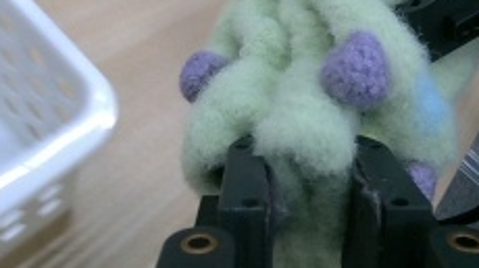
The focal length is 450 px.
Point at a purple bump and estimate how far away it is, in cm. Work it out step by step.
Position in the image: (355, 79)
Endpoints: (334, 48), (384, 98)
Apparent span = sqrt((384 - 334)^2 + (98 - 48)^2) = 71 px
True span: about 1.4 cm
Distance from the camera = focal length * true span / apparent span = 450 * 1.4 / 71 = 8.9 cm
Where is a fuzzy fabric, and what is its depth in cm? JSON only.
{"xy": [313, 73], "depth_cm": 9.3}
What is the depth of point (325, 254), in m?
0.094
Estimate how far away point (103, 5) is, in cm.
25.7
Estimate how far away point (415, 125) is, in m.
0.096
